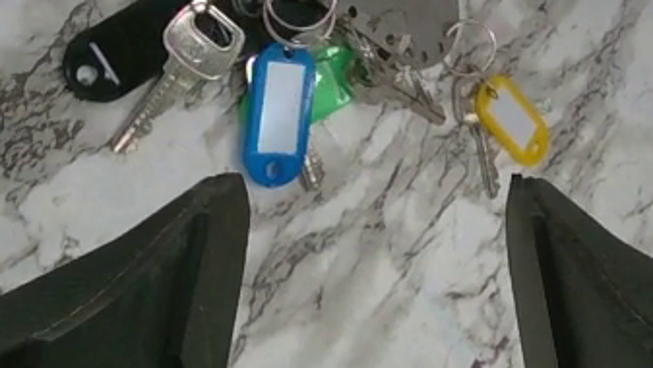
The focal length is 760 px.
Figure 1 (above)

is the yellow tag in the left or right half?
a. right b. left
a.

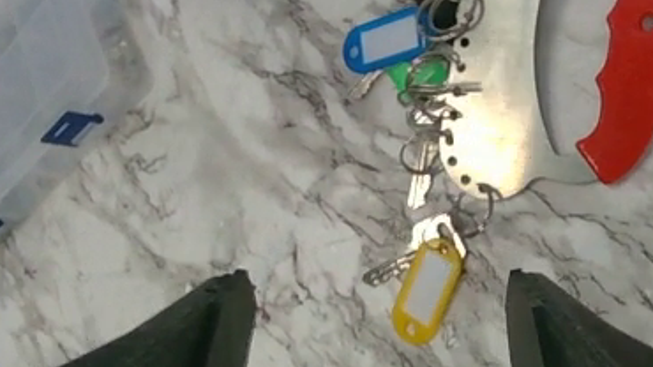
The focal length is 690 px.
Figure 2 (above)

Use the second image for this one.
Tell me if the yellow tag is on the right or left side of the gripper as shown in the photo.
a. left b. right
b.

